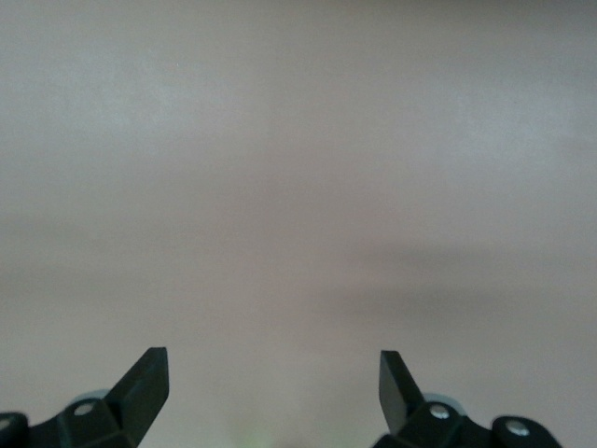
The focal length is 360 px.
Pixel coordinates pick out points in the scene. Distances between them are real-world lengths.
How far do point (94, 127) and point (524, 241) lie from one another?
72.7 centimetres

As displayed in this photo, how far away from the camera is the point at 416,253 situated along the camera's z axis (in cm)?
61.2

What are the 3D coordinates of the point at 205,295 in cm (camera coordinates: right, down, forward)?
(-16.1, 11.9, 61.2)

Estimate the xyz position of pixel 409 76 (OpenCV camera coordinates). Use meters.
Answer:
(0.167, -0.231, 0.555)

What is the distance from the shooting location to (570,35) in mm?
553

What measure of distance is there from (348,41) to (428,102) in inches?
6.12

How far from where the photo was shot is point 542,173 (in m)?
0.594

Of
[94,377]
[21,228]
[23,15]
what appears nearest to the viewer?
[23,15]

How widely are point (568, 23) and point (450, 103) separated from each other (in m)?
0.211

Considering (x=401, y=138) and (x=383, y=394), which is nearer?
(x=383, y=394)

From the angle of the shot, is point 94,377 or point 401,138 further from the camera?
point 94,377

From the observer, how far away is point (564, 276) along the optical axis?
24.84 inches

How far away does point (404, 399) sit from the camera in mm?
114

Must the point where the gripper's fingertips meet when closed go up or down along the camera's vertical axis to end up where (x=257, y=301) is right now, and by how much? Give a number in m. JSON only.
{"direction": "down", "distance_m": 0.069}

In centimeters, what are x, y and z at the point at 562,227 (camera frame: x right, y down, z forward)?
(44.9, 0.3, 61.3)

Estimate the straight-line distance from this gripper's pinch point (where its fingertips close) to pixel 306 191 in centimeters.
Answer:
43.6

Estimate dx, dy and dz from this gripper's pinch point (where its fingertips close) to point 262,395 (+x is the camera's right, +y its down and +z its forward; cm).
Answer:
(-5.9, 24.9, 49.0)

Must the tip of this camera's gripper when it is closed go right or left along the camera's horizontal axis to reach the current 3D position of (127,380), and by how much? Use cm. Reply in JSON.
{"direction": "left", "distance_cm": 4.8}

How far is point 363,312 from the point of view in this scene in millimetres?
629

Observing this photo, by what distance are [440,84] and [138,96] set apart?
466 millimetres

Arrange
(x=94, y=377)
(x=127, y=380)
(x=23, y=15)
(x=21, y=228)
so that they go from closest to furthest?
(x=127, y=380) → (x=23, y=15) → (x=21, y=228) → (x=94, y=377)

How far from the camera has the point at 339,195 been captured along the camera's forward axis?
1.927 ft

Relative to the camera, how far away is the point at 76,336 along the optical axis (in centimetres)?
61.7

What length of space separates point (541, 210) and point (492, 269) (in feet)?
0.419

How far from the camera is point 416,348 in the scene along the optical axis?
0.647 meters

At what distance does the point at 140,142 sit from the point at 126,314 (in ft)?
0.951

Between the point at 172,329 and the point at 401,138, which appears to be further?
the point at 172,329
